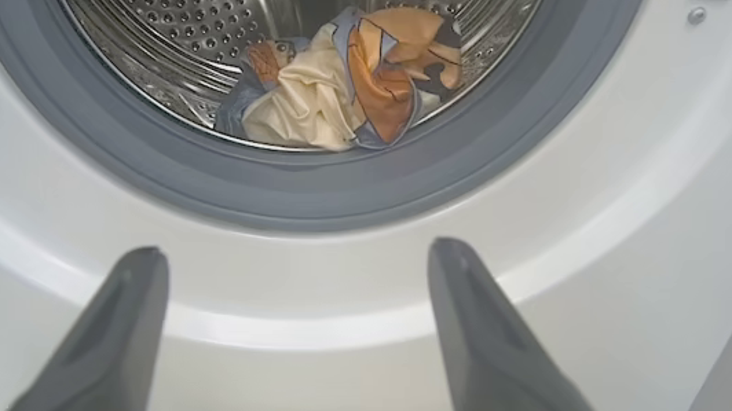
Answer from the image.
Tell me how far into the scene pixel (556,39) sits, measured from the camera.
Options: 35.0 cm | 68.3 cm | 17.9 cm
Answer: 35.0 cm
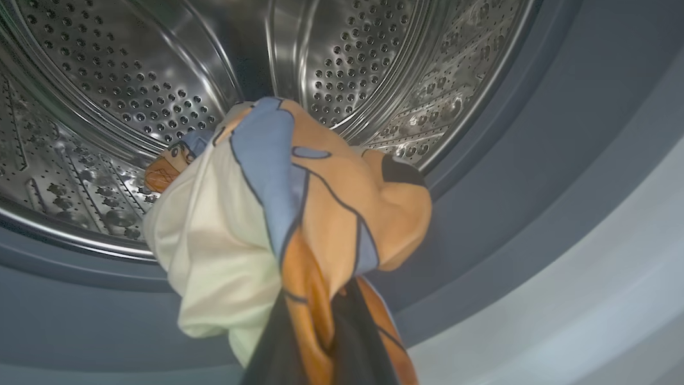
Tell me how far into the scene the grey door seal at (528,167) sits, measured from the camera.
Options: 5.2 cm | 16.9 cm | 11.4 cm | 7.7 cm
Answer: 11.4 cm
